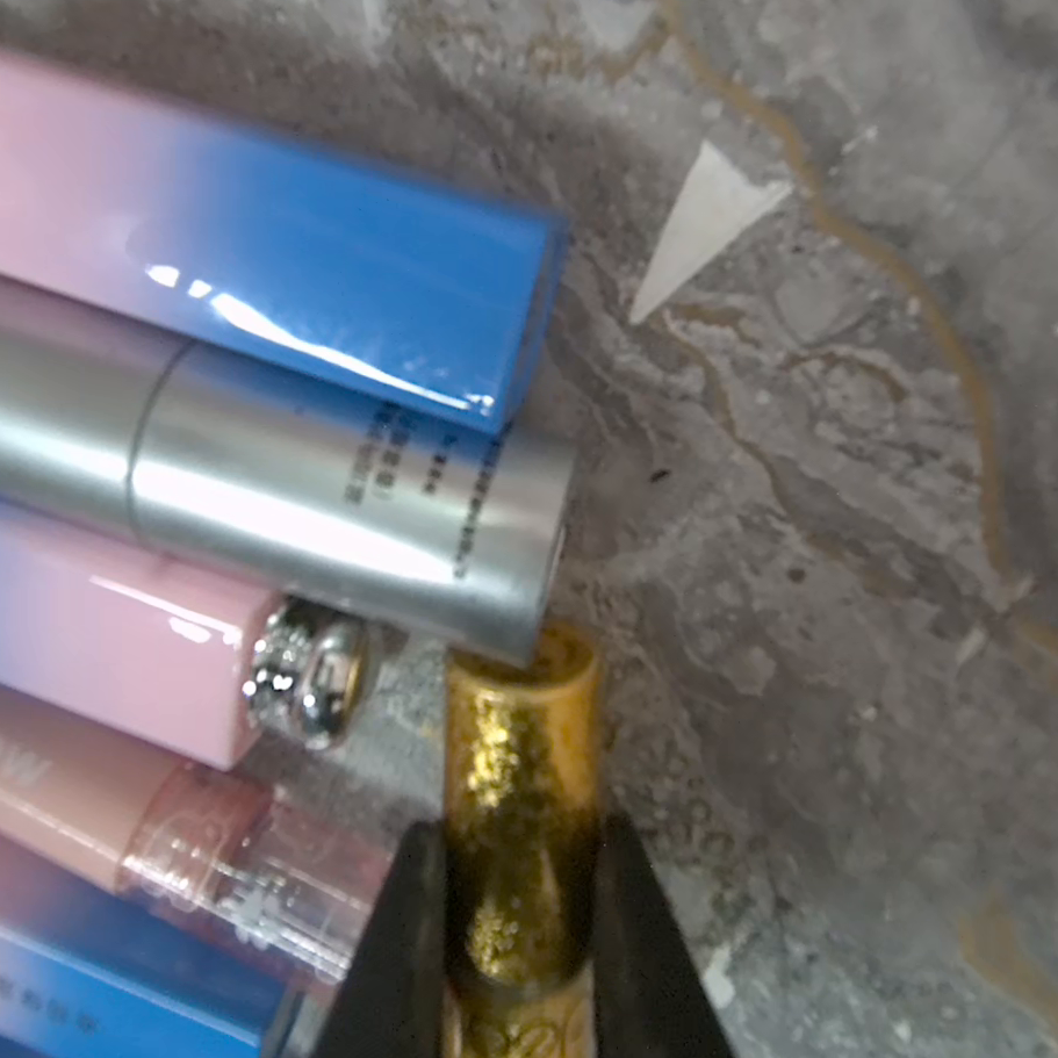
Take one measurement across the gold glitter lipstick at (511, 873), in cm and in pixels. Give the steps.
Actual size ≈ 1.7 cm
Opposite edges: (447, 873), (594, 875)
Apparent size = √((594 - 447)² + (875 - 873)²) = 147 px
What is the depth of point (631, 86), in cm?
8.1
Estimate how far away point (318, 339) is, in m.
0.07
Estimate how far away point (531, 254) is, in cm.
6.8
